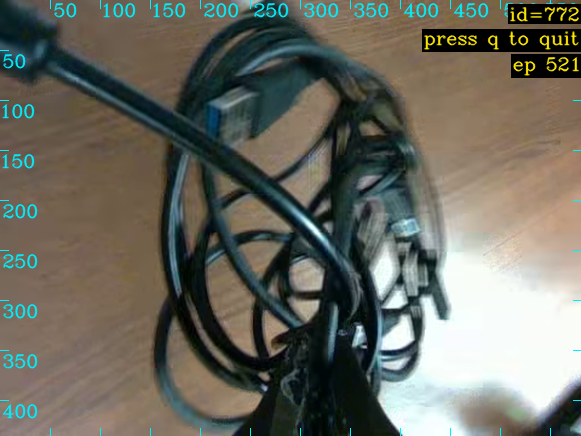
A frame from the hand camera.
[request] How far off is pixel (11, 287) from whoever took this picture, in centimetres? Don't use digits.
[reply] twenty-eight centimetres
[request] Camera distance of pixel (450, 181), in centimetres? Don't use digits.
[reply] forty-one centimetres
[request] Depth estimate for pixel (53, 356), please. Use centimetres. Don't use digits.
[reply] twenty-eight centimetres
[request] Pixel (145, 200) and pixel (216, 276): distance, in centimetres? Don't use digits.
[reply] eight centimetres
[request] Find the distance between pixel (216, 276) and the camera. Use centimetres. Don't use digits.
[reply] thirty-two centimetres
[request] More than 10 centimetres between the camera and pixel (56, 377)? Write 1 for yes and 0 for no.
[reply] 1
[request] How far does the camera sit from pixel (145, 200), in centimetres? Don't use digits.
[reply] thirty-one centimetres
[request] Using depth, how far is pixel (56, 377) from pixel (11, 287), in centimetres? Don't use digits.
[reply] seven centimetres
